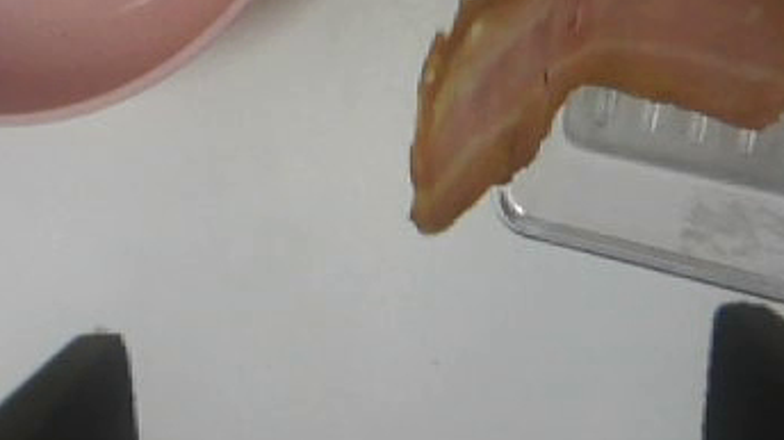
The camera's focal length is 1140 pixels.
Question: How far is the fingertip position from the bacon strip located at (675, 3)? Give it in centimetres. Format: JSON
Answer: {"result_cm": 15.4}

